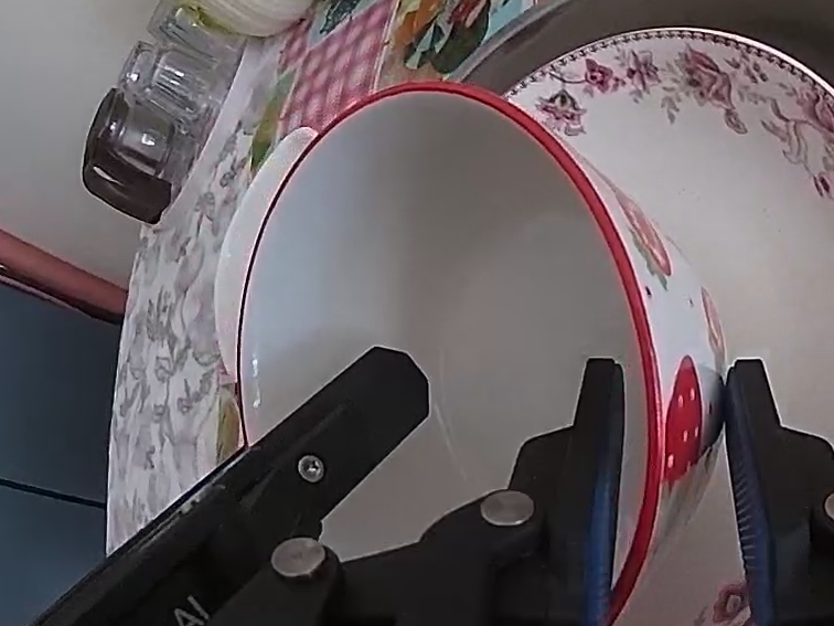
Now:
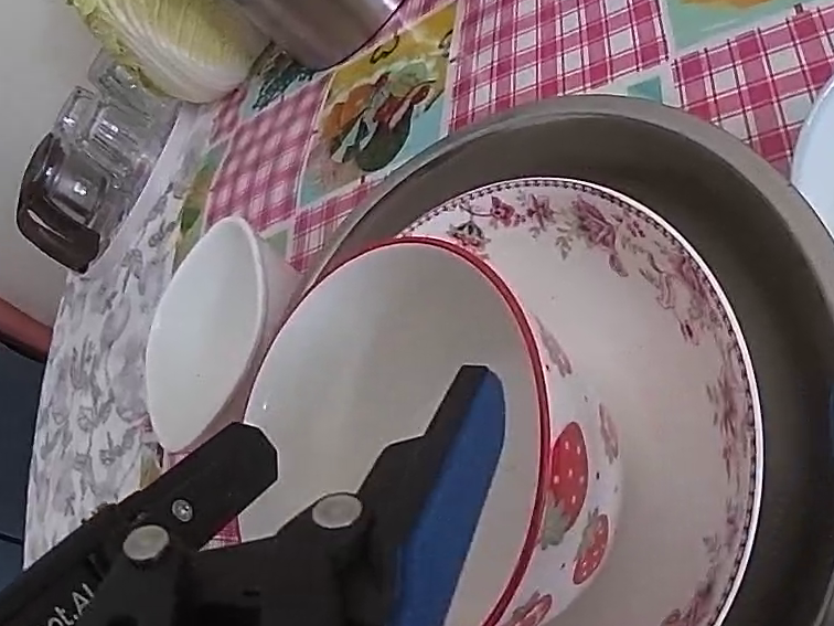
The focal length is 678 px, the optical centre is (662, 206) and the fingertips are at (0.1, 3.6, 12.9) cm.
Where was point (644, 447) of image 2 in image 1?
[776, 331]
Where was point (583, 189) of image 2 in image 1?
[691, 36]
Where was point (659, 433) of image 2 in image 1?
[793, 311]
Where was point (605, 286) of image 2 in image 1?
[721, 148]
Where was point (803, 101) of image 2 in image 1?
out of view
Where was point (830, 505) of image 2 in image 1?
out of view
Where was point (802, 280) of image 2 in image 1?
out of view
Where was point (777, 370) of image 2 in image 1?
out of view
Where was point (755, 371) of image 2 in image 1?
out of view
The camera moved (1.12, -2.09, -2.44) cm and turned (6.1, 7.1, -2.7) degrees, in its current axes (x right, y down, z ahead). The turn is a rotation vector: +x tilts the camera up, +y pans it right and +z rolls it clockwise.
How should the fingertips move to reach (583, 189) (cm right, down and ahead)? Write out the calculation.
Same point in image 1: (691, 36)
Lens distortion: small
Corrected for the turn = (691, 36) rotated by (-6.1, -7.1, 2.7) degrees = (613, 110)
Parallax in y = 110 − 189 = -79 px
Pixels from centre = 110 − 206 = -96 px
Depth = (focal length × move down − pixels from centre × move ahead) / parallax = (678 × (-2.09) − (-96) × (-2.44)) / (-79) = (-1417.02 − 234.24) / (-79) = -1651.26 / (-79) = 20.9 cm
Right of the camera = (x − centre x) × depth / focal length = (583 − 662) × 20.9 / 678 = -2.4 cm
Down from the camera = (y − centre y) × depth / focal length = (189 − 206) × 20.9 / 678 = -0.5 cm
From the fingertips = (right, down, depth) − fingertips = (-2.4, -0.5, 20.9) − (0.1, 3.6, 12.9) = (-2.5, -4.1, 8.0) cm
Would the fingertips close on that exact spot? no
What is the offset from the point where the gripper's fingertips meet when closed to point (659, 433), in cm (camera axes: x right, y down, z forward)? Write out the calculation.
Same point in image 1: (793, 311)
Lens distortion: too large to triangulate
Depth ≈ 18.7 cm
Right of the camera ≈ -0.1 cm
Down from the camera ≈ 6.5 cm
From the fingertips = (right, down, depth) − fingertips = (-0.1, 6.5, 18.7) − (0.1, 3.6, 12.9) = (-0.2, 2.9, 5.8) cm
Would the fingertips close on that exact spot? no
